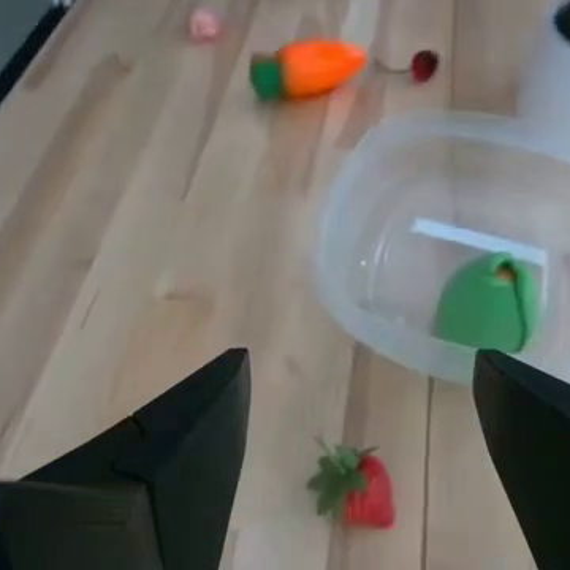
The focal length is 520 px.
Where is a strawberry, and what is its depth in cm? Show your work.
Pixel: (352, 483)
Edge pixels: (348, 524), (356, 449)
Size in pixels = sqrt((356 - 348)**2 + (524 - 449)**2) = 75 px
Physical size ~ 3.3 cm
Distance = focal length * physical size / size in pixels = 520 * 3.3 / 75 = 22.9 cm
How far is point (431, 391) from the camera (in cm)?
28.4
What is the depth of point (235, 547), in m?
0.247
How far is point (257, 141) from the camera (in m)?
0.393
